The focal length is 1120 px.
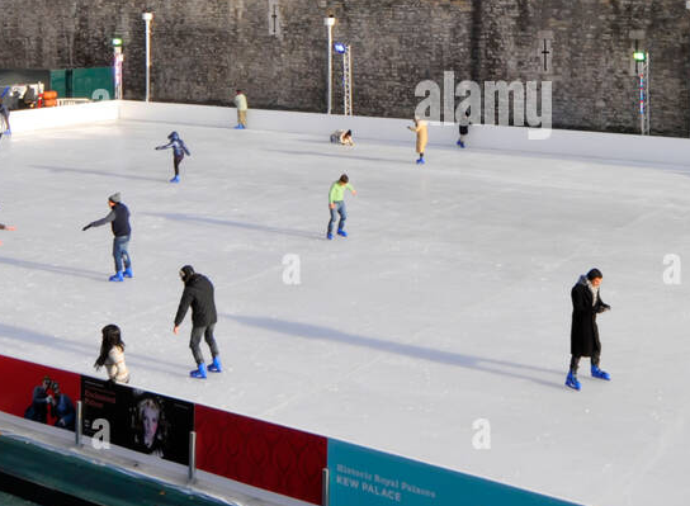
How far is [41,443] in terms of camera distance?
31.4 feet

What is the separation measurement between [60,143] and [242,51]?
789cm

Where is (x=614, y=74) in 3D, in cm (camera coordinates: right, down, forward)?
(630, -418, 2547)

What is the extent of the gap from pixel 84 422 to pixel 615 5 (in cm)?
1923

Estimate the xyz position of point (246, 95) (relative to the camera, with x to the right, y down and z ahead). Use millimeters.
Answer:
(-2803, -4563, 32621)

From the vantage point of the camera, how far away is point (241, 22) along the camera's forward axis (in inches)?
1277

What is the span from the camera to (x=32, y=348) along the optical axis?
37.4 ft

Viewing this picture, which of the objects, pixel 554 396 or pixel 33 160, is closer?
pixel 554 396

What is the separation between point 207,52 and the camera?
33.3 m

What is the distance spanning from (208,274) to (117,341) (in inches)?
174

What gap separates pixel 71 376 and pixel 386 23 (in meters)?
21.5

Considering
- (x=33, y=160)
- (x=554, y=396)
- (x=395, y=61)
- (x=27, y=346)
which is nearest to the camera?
(x=554, y=396)

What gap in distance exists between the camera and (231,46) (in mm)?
32784

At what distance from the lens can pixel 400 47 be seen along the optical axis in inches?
1149

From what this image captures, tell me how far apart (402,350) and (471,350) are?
66 centimetres

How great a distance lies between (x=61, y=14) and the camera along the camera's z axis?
120 ft

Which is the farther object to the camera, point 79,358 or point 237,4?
point 237,4

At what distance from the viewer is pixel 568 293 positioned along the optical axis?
12931 millimetres

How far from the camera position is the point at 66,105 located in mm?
29951

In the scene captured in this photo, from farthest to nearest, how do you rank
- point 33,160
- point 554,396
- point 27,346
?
1. point 33,160
2. point 27,346
3. point 554,396

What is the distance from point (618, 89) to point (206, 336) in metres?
17.5

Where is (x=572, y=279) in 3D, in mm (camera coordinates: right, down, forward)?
(2763, 327, 13414)
